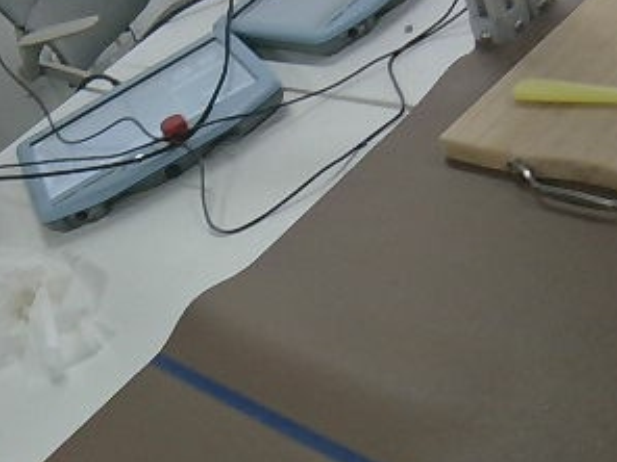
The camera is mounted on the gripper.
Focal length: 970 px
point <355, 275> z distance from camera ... 62.1 centimeters
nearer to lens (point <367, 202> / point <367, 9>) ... point <367, 202>
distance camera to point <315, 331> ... 59.3 centimeters
